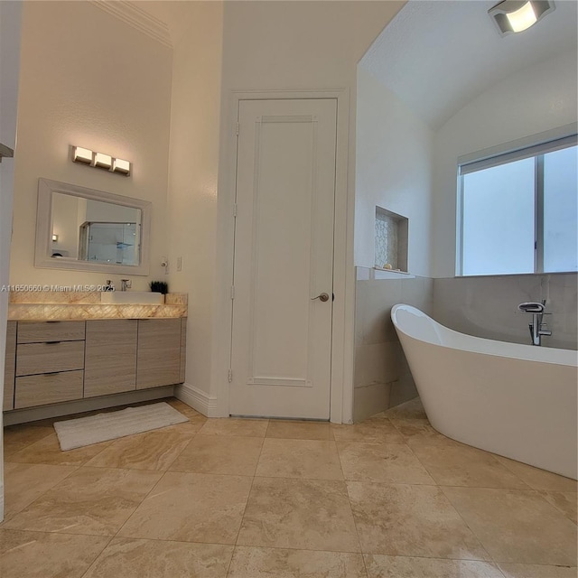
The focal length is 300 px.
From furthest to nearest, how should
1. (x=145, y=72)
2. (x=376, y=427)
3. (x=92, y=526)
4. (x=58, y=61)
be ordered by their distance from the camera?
(x=145, y=72) > (x=58, y=61) > (x=376, y=427) > (x=92, y=526)

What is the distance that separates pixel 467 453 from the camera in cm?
176

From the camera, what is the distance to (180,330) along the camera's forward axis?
8.40ft

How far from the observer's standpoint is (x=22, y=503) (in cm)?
125

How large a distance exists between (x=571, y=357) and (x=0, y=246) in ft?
10.5

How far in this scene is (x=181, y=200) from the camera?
2.79 metres

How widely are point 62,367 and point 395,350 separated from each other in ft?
8.13

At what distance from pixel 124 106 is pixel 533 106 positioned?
12.2 ft

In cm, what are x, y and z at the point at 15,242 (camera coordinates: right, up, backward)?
(-212, 36, -234)

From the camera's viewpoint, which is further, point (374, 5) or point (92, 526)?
point (374, 5)

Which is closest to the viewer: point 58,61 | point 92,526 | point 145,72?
point 92,526

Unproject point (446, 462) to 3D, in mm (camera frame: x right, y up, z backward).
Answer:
(862, -951, -1649)

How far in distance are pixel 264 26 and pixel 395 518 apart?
313cm

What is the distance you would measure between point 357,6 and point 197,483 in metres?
3.21

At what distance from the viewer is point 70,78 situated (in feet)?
8.45

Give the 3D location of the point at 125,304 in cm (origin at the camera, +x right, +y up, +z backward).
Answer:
(-131, -13, -242)

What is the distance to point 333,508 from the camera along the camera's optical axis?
4.10 ft

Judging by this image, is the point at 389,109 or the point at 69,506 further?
the point at 389,109

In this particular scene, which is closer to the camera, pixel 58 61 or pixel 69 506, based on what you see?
pixel 69 506

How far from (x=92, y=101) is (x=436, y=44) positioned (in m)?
2.93

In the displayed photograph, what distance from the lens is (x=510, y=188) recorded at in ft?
9.25

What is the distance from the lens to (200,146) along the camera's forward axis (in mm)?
2531

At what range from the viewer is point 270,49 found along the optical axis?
2262mm
